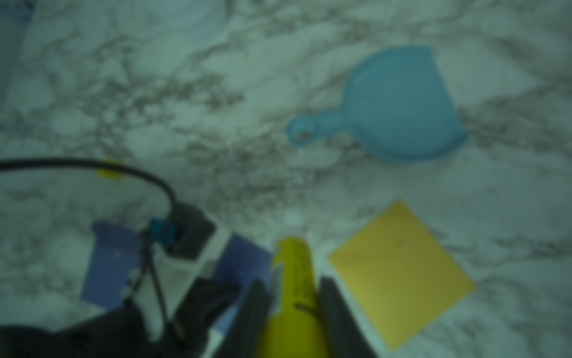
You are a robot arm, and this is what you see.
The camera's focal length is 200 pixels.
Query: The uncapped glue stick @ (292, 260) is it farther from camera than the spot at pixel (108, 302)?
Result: No.
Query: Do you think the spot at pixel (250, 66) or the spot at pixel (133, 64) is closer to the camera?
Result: I'd say the spot at pixel (250, 66).
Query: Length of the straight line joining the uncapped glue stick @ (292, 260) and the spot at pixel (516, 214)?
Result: Roughly 27.2 cm.
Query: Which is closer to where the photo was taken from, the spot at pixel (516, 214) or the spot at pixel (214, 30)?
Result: The spot at pixel (516, 214) is the nearer one.
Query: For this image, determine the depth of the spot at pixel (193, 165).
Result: Approximately 30.4 cm.
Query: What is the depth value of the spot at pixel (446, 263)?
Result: It's about 21.7 cm away.
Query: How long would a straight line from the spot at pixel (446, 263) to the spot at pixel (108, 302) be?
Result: Straight line: 44.9 cm.
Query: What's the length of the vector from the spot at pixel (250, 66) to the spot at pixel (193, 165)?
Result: It comes to 16.8 cm.
